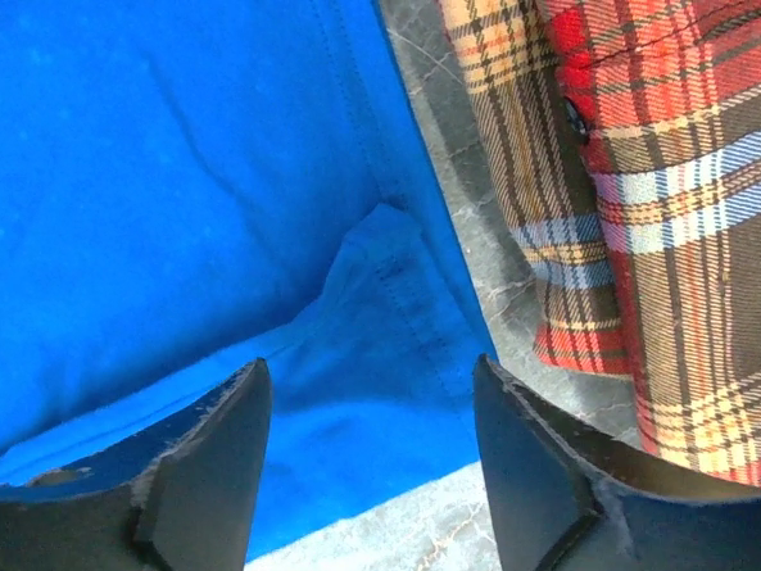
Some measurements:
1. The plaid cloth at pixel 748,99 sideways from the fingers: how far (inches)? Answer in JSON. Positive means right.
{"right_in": 3.2}
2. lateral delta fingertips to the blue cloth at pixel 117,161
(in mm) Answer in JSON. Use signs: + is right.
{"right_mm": -79}
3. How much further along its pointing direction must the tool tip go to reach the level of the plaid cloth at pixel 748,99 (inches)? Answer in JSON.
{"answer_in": 1.1}
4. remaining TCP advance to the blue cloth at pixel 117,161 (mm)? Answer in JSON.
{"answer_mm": 63}
